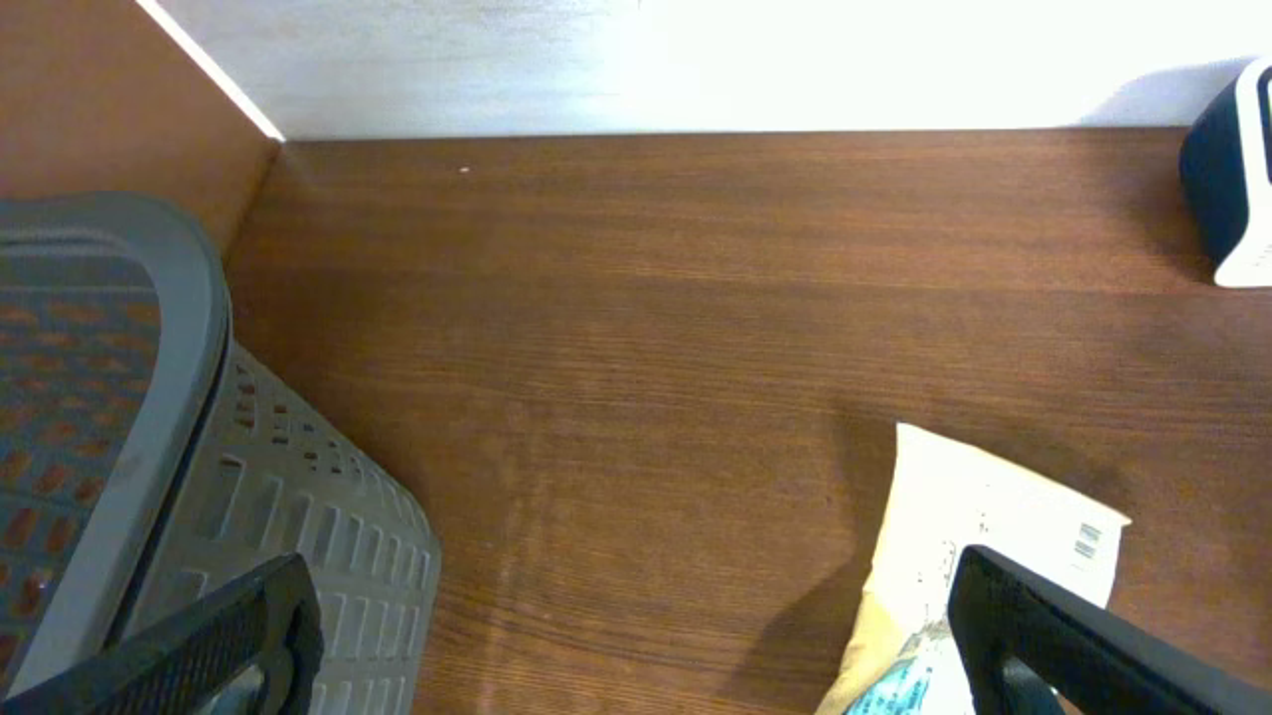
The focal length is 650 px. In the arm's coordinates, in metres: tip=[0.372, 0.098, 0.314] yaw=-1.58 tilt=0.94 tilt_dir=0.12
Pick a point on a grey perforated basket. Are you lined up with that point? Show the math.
Grey perforated basket: pixel (241, 485)
Going straight down, the gripper lands at: (728, 662)
Gap right in the picture ≈ -0.156 m
Gap up in the picture ≈ 0.048 m
Picture right, in the arm's axes = (cos(yaw), sin(yaw)) = (cos(-1.58), sin(-1.58)) = (-0.009, -1.000)
Picture up, in the arm's axes = (-sin(yaw), cos(yaw)) = (1.000, -0.009)
Move = gap right * picture right + gap up * picture up = -0.156 * (-0.009, -1.000) + 0.048 * (1.000, -0.009) = (0.049, 0.156) m
Goal = tip + move = (0.372, 0.098) + (0.049, 0.156) = (0.421, 0.254) m
Length of the move = sqrt(0.049^2 + 0.156^2) = 0.164 m
Lined up (within 0.02 m)? 0.164 >= 0.02, so no
